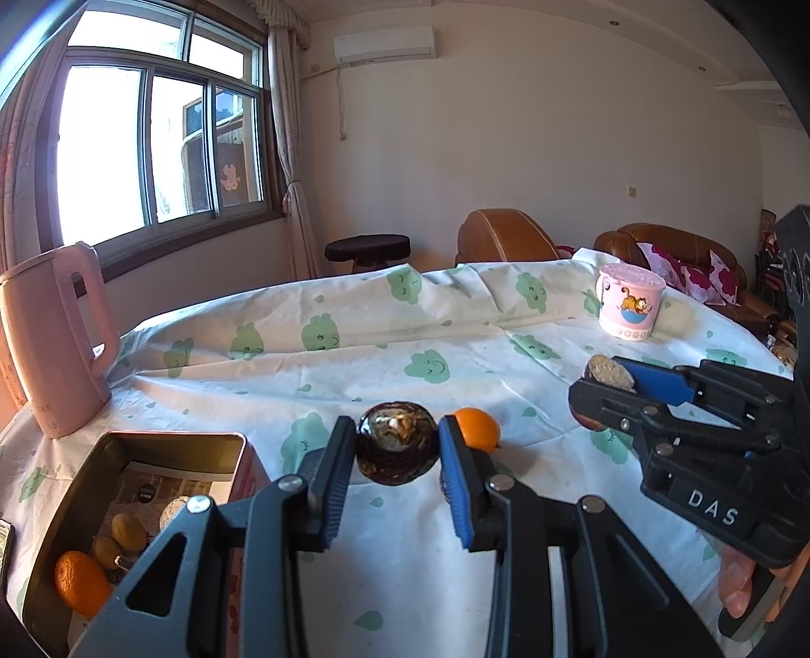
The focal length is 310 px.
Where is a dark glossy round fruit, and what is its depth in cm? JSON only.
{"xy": [396, 446], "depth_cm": 11.3}
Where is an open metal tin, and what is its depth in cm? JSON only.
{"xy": [167, 441], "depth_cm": 16.9}
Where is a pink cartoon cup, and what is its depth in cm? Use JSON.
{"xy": [631, 301], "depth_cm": 30.6}
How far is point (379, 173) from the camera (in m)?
2.158
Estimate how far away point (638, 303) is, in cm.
30.1
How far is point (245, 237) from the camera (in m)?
1.640
